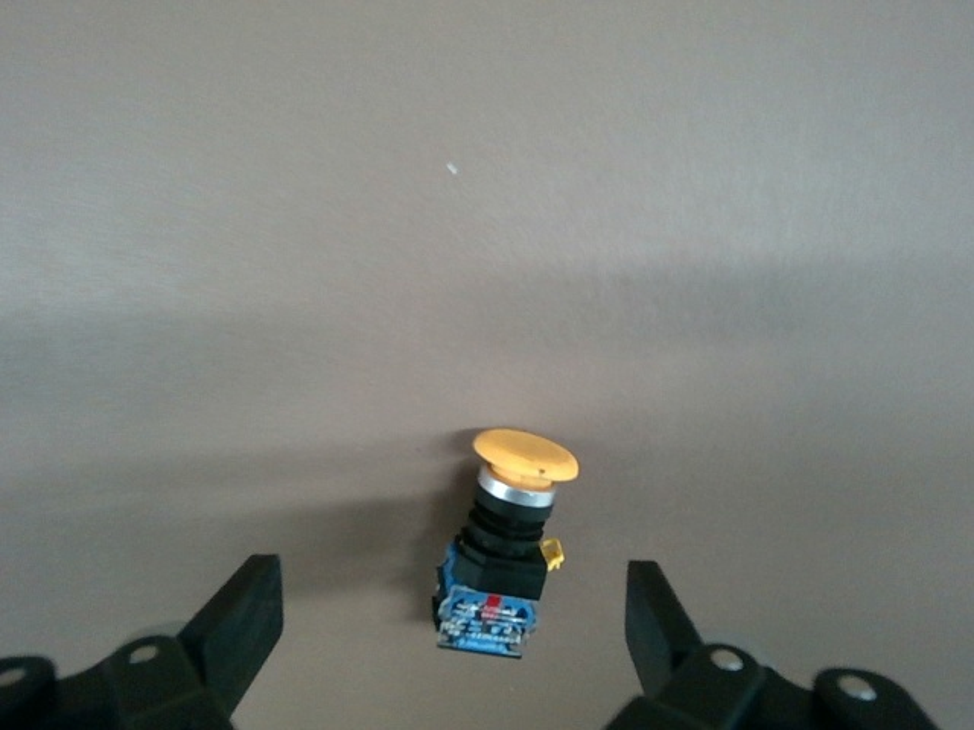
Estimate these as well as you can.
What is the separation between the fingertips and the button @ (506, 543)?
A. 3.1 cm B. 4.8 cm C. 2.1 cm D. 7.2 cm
B.
